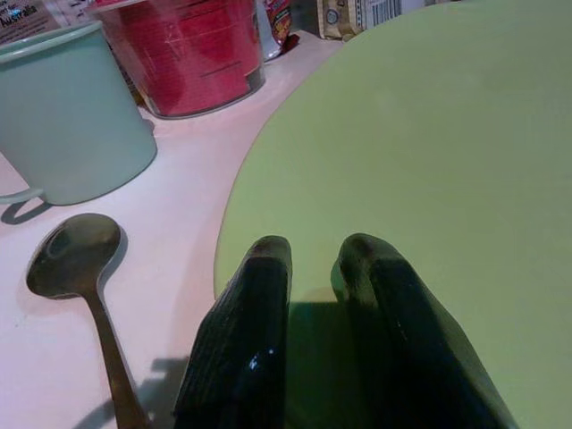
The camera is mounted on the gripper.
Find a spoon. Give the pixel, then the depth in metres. (71, 254), 0.166 metres
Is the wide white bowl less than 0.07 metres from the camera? I can't answer that: there isn't a wide white bowl in the photo.
